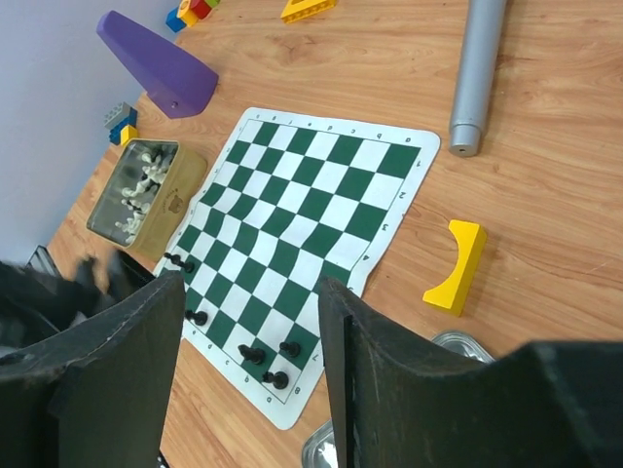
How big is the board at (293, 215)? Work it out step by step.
Physical span ≈ 33.4 cm
Edge pixels: (215, 366), (343, 120)
Apparent span = sqrt((343 - 215)^2 + (366 - 120)^2) = 277 px
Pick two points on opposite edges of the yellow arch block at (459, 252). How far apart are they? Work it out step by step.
Physical span ≈ 7.6 cm
Edge pixels: (440, 308), (470, 222)
Apparent span = sqrt((470 - 440)^2 + (308 - 222)^2) = 91 px
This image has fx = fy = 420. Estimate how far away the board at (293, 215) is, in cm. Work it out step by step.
Depth = focal length * physical span / apparent span = 420 * 33.4 / 277 = 50.6 cm
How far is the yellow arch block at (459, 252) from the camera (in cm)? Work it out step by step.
Depth = focal length * physical span / apparent span = 420 * 7.6 / 91 = 35.1 cm
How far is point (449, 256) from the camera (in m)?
0.370
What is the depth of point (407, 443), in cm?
5.9
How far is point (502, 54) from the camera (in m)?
0.416
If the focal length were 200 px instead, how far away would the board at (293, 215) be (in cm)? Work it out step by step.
Depth = focal length * physical span / apparent span = 200 * 33.4 / 277 = 24.1 cm
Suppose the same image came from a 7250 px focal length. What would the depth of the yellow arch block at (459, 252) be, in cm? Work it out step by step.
Depth = focal length * physical span / apparent span = 7250 * 7.6 / 91 = 605.5 cm
